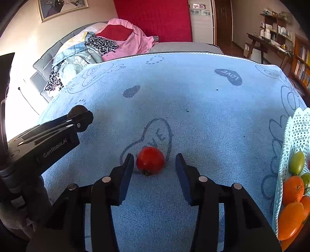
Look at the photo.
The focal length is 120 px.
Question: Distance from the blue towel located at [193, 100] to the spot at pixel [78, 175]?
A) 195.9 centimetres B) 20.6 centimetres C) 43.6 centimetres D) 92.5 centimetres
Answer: B

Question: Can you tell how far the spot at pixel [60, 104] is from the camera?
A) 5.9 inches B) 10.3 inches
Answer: B

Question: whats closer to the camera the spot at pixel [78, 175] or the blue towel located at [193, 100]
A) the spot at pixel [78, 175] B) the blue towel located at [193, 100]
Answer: A

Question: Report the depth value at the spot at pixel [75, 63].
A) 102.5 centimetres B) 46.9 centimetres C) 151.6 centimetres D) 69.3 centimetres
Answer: D

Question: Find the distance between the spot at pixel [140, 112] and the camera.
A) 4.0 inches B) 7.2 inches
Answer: B

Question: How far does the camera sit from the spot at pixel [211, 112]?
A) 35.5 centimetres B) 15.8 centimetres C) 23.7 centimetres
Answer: B

